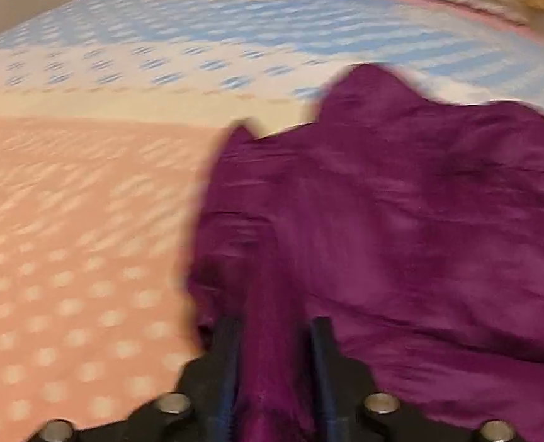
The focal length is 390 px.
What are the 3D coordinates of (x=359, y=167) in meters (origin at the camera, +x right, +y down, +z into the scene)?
(0.044, -0.027, 0.191)

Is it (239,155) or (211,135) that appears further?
(211,135)

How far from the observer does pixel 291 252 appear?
0.152 m

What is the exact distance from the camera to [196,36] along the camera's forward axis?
508mm

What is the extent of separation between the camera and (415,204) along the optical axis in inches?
7.16

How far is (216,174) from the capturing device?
184 mm

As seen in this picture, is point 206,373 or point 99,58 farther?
point 99,58

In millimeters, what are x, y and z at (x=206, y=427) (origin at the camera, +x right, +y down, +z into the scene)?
(-13, 41, 69)

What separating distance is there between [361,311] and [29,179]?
245 mm

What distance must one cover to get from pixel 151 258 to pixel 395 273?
0.408 ft

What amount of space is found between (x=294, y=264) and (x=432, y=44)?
2.098 feet

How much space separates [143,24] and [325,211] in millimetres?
564

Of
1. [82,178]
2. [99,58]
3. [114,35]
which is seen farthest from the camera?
[114,35]

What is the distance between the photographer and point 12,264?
0.187m

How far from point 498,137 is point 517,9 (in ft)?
5.201

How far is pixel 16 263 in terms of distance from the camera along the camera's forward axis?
0.187 meters

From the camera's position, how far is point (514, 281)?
0.146m

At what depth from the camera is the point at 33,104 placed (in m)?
0.340

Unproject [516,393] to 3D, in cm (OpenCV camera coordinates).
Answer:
(9.7, 6.8, 12.1)

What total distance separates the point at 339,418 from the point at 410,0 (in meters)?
1.292

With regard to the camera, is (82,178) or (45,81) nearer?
(82,178)

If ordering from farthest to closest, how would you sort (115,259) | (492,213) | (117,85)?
(117,85), (115,259), (492,213)

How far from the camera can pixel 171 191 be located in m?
0.246
